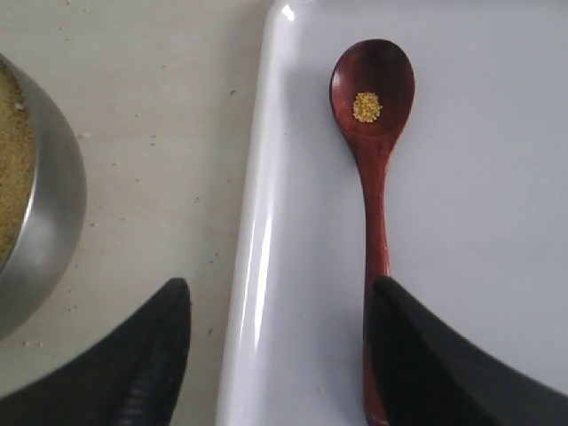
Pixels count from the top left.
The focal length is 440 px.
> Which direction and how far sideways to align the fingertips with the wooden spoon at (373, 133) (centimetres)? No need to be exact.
Right by 5 centimetres
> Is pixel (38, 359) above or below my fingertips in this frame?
Below
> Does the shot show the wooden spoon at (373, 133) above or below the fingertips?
Above
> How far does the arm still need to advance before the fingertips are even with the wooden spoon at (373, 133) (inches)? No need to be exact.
4 inches
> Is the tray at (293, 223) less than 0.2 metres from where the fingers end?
Yes
